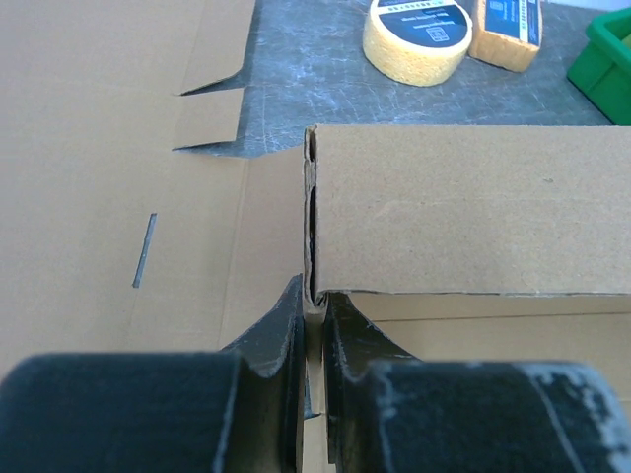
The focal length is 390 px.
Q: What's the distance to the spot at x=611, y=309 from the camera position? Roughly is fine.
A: Roughly 0.28 metres from the viewpoint.
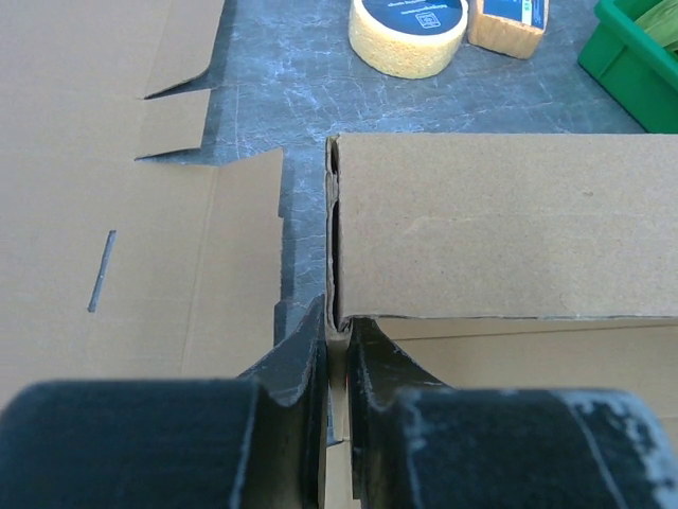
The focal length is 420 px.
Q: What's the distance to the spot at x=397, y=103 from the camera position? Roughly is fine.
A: Roughly 0.37 metres from the viewpoint.
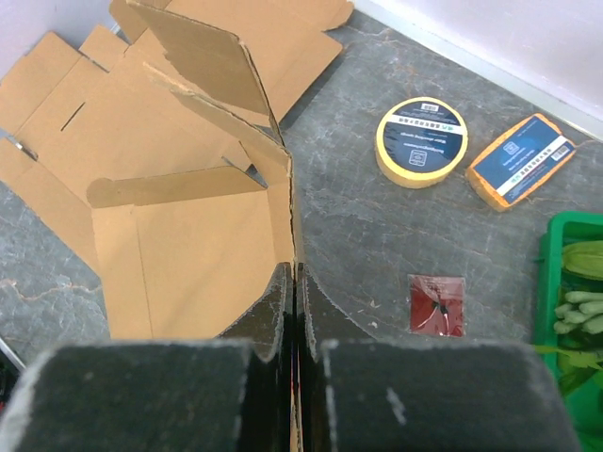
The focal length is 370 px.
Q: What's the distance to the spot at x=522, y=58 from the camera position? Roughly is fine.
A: Roughly 0.47 metres from the viewpoint.
